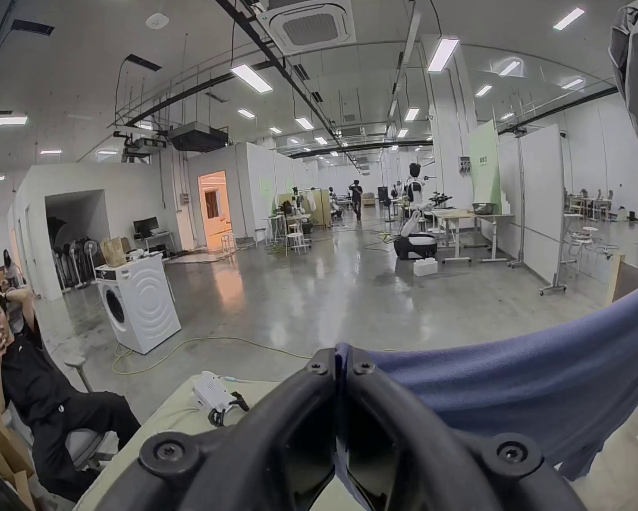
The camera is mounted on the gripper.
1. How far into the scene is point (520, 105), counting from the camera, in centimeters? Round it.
The camera is 479cm from point (520, 105).
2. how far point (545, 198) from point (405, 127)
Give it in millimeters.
It's about 5301mm.
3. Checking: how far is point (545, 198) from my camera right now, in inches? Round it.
The depth is 74in.
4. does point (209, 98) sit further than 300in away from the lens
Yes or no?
no
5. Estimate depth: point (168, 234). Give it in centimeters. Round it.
Somewhere near 646cm.
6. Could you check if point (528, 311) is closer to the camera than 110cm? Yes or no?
no
